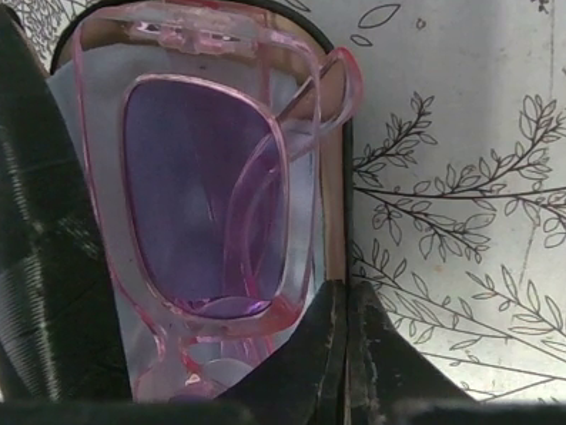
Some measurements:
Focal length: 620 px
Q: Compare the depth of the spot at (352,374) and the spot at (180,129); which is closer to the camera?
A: The spot at (352,374), by the look of it.
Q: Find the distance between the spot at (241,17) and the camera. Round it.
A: That's 11 centimetres.
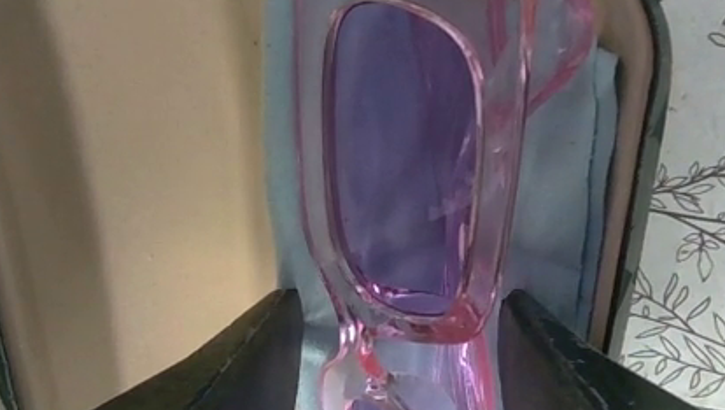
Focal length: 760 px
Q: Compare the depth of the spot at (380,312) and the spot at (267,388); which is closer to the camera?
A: The spot at (267,388), by the look of it.
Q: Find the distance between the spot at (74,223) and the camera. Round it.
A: That's 14 centimetres.
